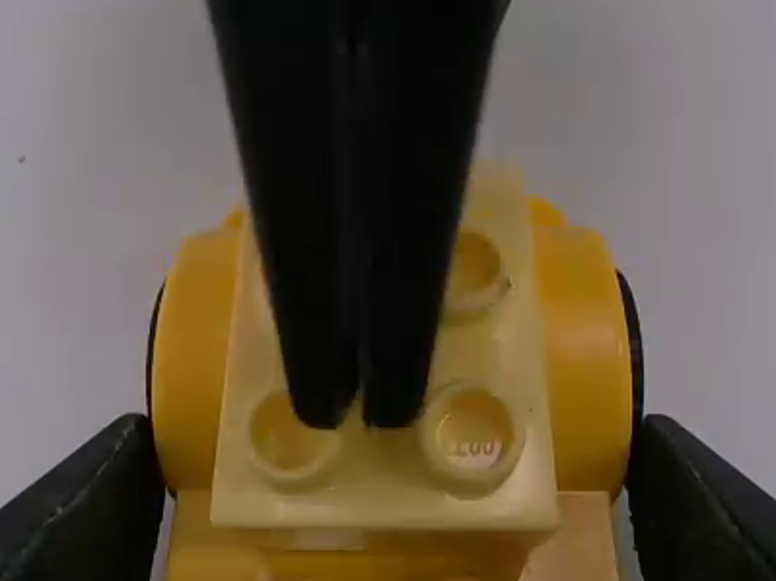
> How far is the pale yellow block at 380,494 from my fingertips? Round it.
Approx. 2 centimetres.
